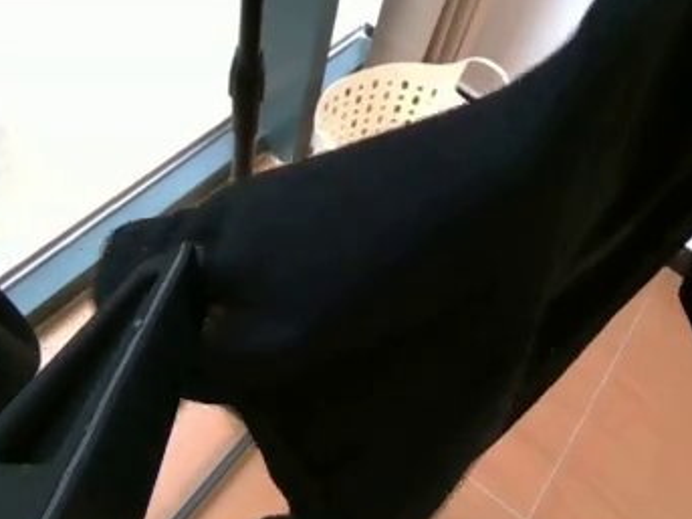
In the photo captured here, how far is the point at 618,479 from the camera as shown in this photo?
1.426 m

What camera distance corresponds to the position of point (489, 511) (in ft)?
4.401

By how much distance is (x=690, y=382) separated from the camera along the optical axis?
1.603m

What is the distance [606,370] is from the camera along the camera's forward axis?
159.6cm

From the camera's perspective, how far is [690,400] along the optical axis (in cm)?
157.3
